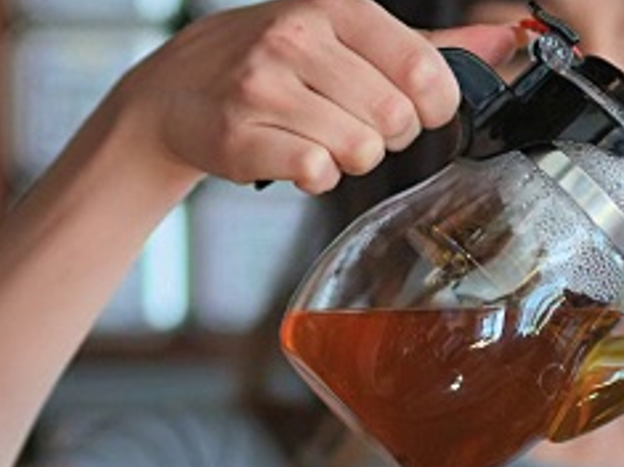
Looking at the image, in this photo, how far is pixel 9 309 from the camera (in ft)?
3.54

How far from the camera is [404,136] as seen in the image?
2.93ft

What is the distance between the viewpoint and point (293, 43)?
91cm

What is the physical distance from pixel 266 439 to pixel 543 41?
79 cm

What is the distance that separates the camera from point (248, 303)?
2147 mm

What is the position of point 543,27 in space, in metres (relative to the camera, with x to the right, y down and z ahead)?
(0.09, -0.08, 0.91)

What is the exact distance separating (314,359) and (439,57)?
0.13m

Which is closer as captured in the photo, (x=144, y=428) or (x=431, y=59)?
(x=431, y=59)

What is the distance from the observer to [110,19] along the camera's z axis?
216 centimetres

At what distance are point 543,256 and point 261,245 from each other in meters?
1.26

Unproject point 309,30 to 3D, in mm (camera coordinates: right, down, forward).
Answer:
(-1, -81, 911)

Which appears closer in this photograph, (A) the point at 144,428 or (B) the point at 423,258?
(B) the point at 423,258

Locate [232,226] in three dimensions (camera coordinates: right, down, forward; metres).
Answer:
(-0.08, -0.01, 2.15)

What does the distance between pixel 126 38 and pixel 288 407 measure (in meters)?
0.59

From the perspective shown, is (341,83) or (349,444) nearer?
(341,83)

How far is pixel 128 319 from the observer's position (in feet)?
7.12

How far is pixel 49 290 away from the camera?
1.06 meters

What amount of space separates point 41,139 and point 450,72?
1.31 m

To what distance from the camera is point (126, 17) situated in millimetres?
2150

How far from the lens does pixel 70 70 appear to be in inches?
84.9
